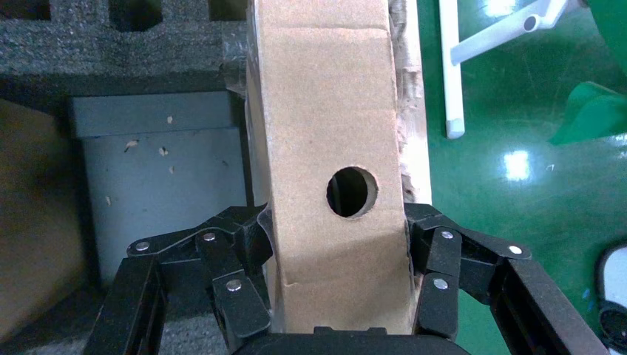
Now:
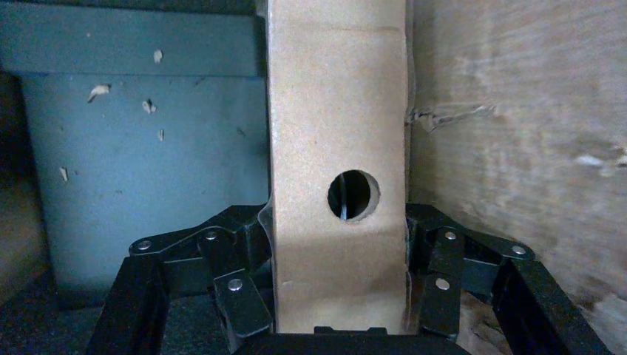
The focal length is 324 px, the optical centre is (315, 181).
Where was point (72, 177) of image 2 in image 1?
[114, 202]
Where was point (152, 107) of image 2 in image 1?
[165, 152]
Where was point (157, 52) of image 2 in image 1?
[169, 117]
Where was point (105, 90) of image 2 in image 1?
[135, 143]
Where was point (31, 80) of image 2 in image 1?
[88, 141]
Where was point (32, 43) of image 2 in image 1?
[92, 118]
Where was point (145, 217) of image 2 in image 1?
[162, 227]
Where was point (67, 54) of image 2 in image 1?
[113, 123]
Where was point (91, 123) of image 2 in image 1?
[126, 165]
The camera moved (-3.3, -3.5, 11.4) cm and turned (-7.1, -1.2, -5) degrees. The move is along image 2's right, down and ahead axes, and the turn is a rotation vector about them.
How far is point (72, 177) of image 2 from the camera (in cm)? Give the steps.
In image 1: (114, 202)
Lens distortion: small
Corrected for the turn = (114, 202) rotated by (7.1, 1.2, 5) degrees = (123, 145)
Shift in x = 123 − 72 = 51 px
Pixels from centre = 123 − 315 = -192 px
Depth = (focal length × move right − pixels from centre × move ahead) / shift = (324 × (-3.3) − (-192) × 11.4) / 51 = (-1069.2 − (-2188.8)) / 51 = 1119.6 / 51 = 22.0 cm
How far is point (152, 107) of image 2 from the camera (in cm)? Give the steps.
In image 1: (165, 152)
Lens distortion: small
Corrected for the turn = (165, 152) rotated by (7.1, 1.2, 5) degrees = (175, 98)
Shift in x = 175 − 152 = 23 px
Pixels from centre = 175 − 315 = -140 px
Depth = (focal length × move right − pixels from centre × move ahead) / shift = (324 × (-3.3) − (-140) × 11.4) / 23 = (-1069.2 − (-1596)) / 23 = 526.8 / 23 = 22.9 cm
